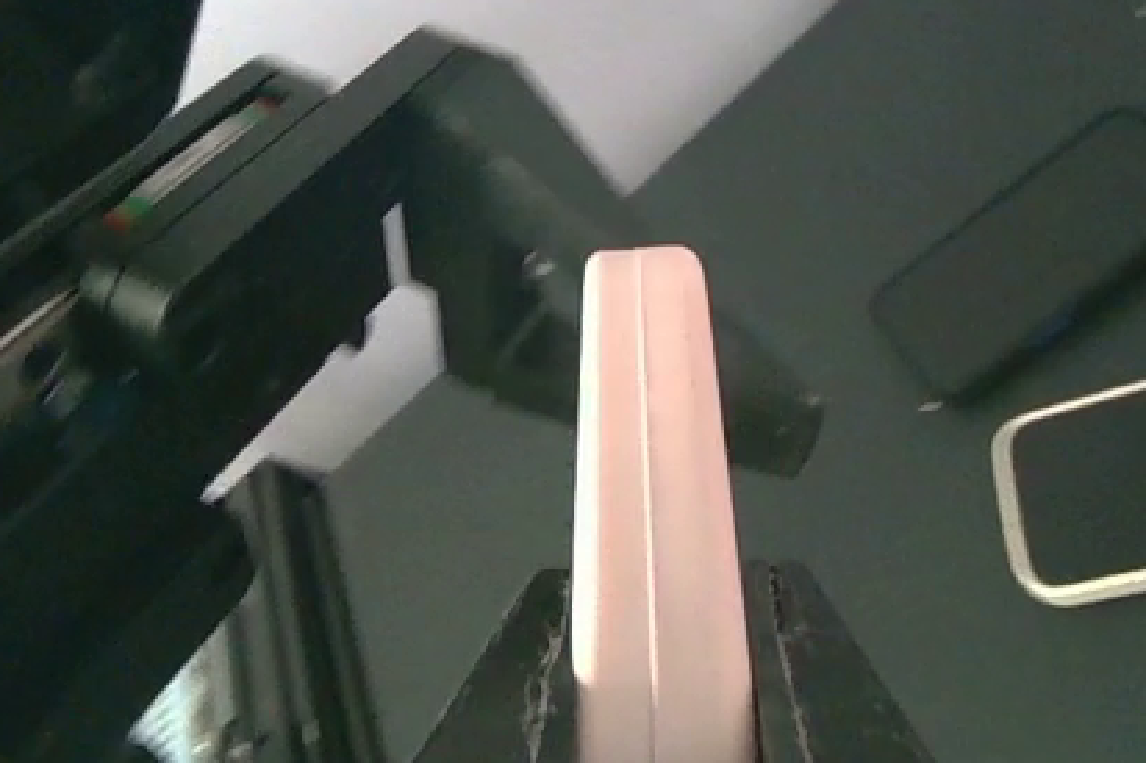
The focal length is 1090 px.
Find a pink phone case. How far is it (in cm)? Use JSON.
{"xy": [661, 664], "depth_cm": 6.9}
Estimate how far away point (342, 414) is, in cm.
72.2
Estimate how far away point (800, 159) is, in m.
0.613
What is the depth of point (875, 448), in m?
0.472
